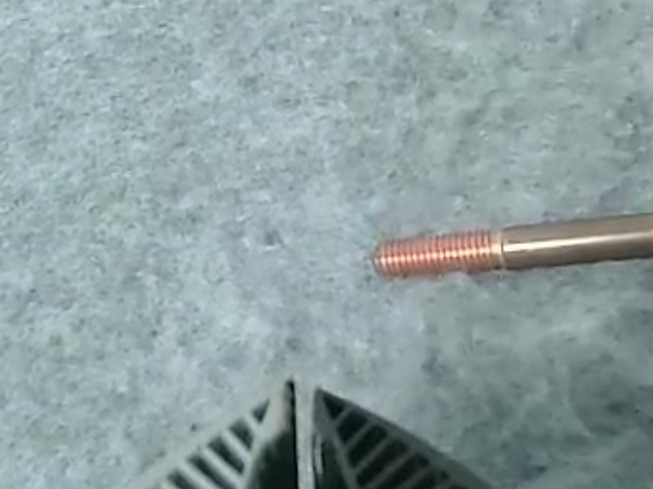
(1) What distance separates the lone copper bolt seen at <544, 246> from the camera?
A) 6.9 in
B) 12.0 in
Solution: A
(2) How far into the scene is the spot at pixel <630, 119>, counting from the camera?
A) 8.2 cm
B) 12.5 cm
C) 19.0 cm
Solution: C
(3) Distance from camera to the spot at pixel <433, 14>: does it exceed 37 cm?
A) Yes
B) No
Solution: B
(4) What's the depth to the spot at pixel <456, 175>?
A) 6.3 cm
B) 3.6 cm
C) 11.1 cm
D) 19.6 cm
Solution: D
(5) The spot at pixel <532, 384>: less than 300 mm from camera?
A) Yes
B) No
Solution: A
